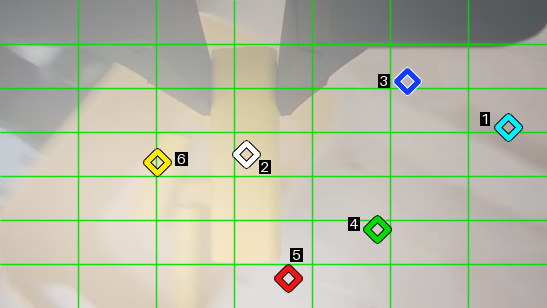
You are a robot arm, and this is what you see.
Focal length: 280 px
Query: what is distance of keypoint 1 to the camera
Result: 23.4cm
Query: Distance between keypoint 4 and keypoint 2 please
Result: 17.0cm
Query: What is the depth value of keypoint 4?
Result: 22.4cm
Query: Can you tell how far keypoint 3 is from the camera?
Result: 25.0cm
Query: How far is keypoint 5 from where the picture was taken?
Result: 22.0cm
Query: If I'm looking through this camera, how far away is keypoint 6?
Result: 23.5cm
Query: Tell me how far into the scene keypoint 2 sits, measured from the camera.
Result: 9.7cm
